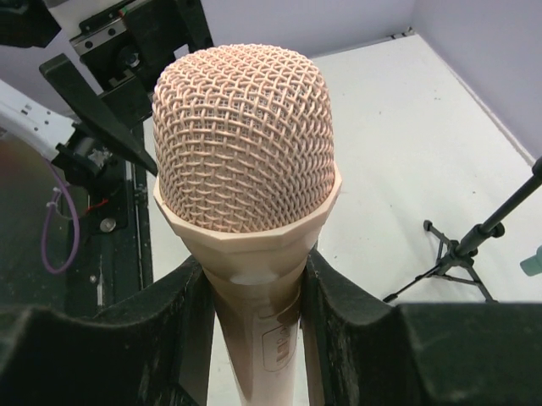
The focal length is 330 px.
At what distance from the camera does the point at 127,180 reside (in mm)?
667

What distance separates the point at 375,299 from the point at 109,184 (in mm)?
641

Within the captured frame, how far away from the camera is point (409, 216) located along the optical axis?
57.4 cm

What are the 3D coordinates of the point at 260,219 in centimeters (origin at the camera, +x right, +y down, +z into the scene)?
(-0.3, 0.3, 7.2)

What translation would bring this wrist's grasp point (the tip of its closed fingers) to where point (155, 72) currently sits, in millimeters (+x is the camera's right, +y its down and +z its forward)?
(-104, -144, 160)

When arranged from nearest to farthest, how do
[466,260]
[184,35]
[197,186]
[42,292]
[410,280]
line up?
[197,186], [184,35], [466,260], [410,280], [42,292]

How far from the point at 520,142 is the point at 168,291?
2.490 ft

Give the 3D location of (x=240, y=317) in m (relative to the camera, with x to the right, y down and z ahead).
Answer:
(-0.011, 0.036, 0.106)

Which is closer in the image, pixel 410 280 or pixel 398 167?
pixel 410 280

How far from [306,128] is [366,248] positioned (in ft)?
1.682

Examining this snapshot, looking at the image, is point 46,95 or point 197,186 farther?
point 46,95

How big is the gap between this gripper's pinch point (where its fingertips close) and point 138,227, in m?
0.523

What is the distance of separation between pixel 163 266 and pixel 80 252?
0.160 metres

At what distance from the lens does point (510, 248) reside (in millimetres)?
531

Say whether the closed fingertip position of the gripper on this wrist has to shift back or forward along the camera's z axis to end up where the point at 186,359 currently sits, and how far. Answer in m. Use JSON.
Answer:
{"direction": "back", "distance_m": 0.066}

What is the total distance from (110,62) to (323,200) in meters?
0.268

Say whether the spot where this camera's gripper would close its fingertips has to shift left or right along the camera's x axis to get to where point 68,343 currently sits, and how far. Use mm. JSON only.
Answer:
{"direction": "left", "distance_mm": 20}

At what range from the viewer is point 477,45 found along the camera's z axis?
0.678 m

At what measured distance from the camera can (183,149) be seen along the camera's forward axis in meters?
0.067

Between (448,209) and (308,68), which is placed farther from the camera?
(448,209)

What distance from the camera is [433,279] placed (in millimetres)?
515

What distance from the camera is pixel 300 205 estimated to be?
0.244 feet

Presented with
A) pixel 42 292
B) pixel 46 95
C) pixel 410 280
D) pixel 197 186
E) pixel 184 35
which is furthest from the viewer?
pixel 46 95

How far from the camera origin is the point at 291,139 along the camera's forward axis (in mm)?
67

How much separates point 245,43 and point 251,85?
2.683 feet

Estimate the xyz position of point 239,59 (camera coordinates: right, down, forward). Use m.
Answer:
(-0.007, -0.031, 0.071)

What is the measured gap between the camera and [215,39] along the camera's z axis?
767 millimetres
